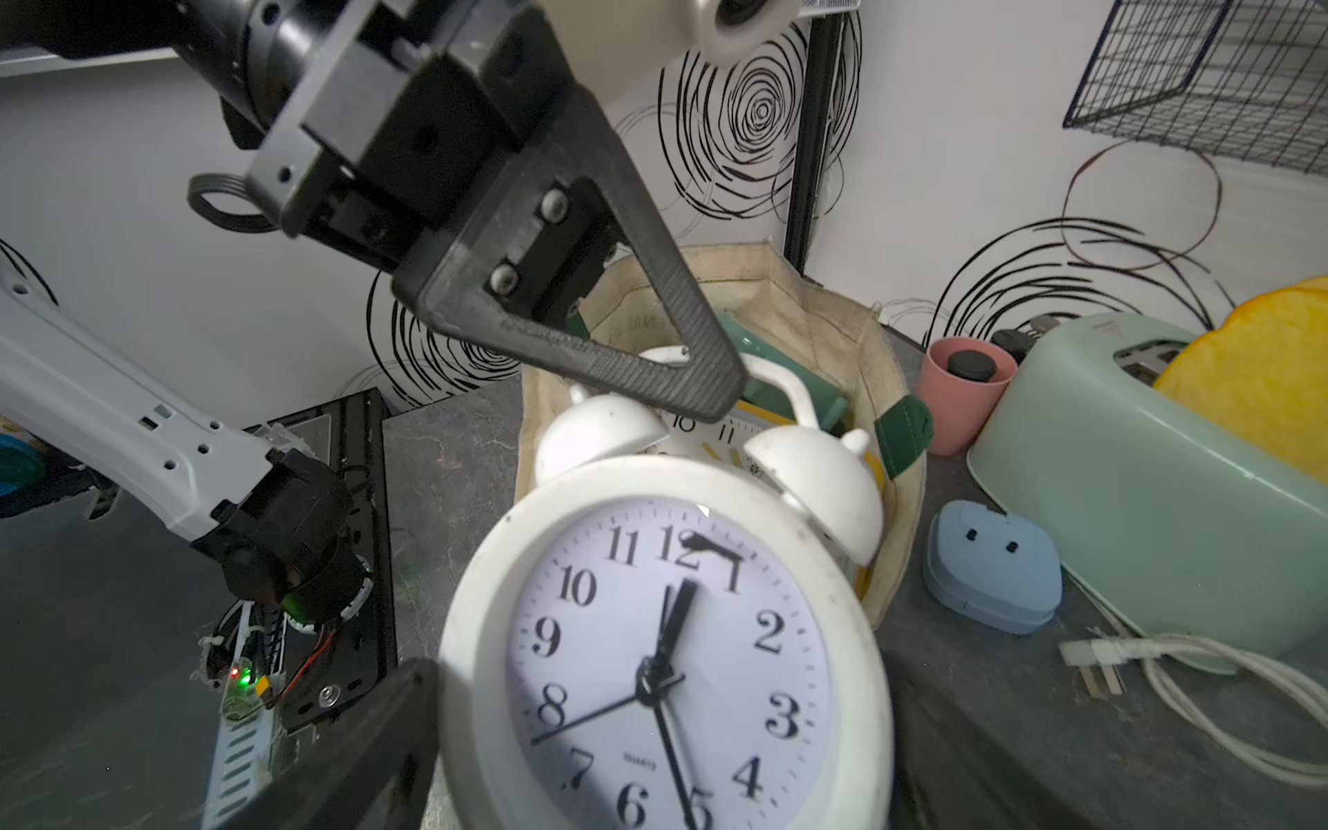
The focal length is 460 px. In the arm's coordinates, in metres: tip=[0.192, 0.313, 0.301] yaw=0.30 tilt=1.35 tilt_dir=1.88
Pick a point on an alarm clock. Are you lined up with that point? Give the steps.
Alarm clock: at (661, 669)
Going straight down, the gripper lands at: (653, 678)
Offset right in the picture ≈ 0.002 m
Offset up in the picture ≈ -0.003 m
Picture right, in the arm's axes = (cos(yaw), sin(yaw)) = (cos(0.30), sin(0.30)) = (0.955, 0.296)
Picture up, in the arm's axes = (-sin(yaw), cos(yaw)) = (-0.296, 0.955)
Move = offset right * picture right + offset up * picture up = 0.002 * (0.955, 0.296) + (-0.003) * (-0.296, 0.955) = (0.003, -0.002) m
Goal = tip + move = (0.192, 0.313) + (0.003, -0.002) = (0.195, 0.311) m
Length of the move = sqrt(0.003^2 + (-0.002)^2) = 0.004 m
Lined up (within 0.02 m)? 0.004 < 0.02, so yes
